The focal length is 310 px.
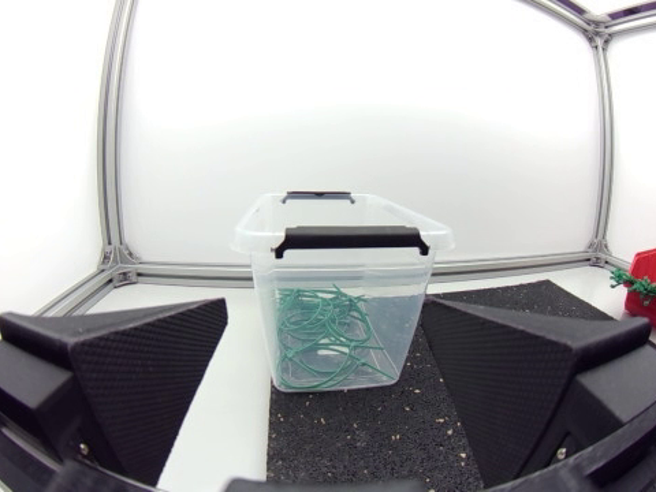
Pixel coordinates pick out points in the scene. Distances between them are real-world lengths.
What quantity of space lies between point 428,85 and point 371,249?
0.511m

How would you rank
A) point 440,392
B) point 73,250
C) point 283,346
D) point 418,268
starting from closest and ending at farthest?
point 418,268, point 283,346, point 440,392, point 73,250

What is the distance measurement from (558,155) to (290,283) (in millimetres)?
818

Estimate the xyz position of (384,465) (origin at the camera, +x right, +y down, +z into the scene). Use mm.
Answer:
(47, 184, 209)

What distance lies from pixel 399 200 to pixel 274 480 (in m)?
0.553

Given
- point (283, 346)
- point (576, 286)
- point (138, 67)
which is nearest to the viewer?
point (283, 346)

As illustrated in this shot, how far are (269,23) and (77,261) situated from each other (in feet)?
1.968

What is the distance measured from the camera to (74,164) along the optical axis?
1.355 ft

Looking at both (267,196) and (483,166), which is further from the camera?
(483,166)

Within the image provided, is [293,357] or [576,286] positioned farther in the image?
[576,286]

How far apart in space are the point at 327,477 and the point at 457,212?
600 mm

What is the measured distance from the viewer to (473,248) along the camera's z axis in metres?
0.684

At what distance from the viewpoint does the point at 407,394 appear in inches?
11.75

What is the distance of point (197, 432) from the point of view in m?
0.239

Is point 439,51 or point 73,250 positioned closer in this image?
point 73,250

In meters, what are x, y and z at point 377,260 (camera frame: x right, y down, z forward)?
(0.039, 0.012, 0.244)

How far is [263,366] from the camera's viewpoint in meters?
0.357

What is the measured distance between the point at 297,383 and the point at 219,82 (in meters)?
0.546

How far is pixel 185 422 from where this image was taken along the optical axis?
0.813ft

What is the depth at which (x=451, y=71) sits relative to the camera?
1.849ft

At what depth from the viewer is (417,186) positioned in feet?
2.057

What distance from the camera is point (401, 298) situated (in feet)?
0.866

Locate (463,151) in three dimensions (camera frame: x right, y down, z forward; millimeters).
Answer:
(302, -206, 617)
